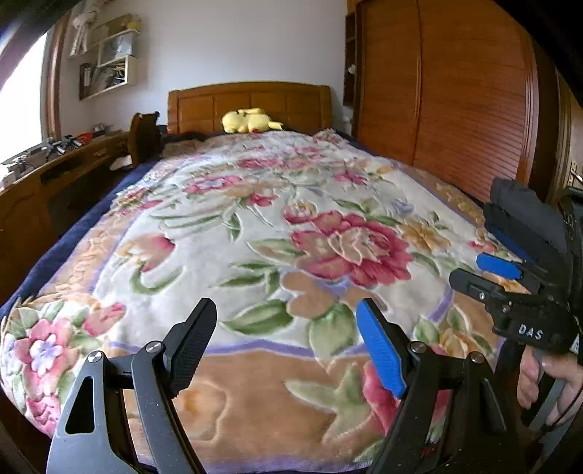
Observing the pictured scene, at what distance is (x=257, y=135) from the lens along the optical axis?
1.40 meters

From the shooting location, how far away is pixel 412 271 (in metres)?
0.34

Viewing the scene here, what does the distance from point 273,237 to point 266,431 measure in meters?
0.34

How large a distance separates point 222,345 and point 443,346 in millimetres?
272

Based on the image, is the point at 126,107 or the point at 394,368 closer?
the point at 394,368

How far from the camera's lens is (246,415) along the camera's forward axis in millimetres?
153

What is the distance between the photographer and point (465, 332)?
8.79 inches

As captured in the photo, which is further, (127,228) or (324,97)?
(324,97)

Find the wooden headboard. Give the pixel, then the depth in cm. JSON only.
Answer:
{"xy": [251, 98], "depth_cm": 148.2}

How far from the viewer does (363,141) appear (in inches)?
57.09

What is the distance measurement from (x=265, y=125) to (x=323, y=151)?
0.57 meters

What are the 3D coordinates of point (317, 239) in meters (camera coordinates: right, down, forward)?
(0.058, -0.009, 0.419)

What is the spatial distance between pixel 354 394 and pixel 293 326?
10.9 centimetres

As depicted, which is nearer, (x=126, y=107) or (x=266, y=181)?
(x=266, y=181)

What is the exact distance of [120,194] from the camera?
65.5 cm

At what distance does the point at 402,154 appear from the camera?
107.8 centimetres

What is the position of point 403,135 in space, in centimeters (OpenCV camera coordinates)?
(66.1, -61.5, 102.3)

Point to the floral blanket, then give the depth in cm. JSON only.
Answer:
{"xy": [254, 233], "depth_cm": 44.1}

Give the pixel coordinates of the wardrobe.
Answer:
[455,98]

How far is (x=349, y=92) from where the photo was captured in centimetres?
156.4
